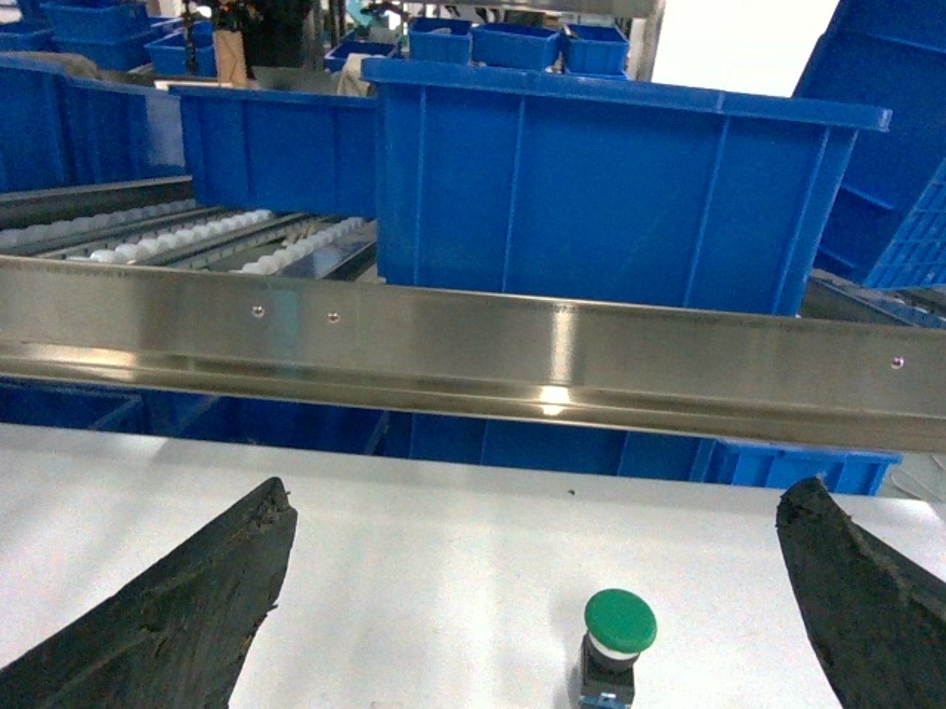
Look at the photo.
Estimate the gripper-frame move that brings the fingertips to the green button. Answer in millimetres. Just the number. Count right and down and forward as positive.
61, 201, 125
